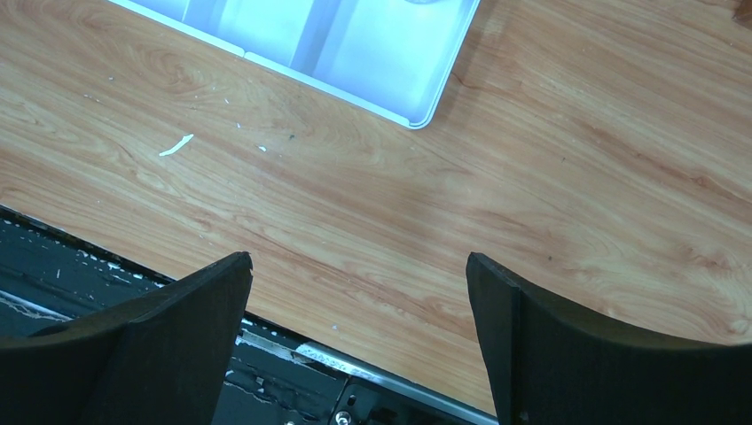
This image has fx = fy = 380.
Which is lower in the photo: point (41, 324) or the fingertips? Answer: point (41, 324)
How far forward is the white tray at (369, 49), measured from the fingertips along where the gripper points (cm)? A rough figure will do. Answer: 20 centimetres
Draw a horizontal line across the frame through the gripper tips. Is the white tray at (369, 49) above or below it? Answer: above
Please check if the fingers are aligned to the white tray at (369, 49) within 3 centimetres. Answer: yes
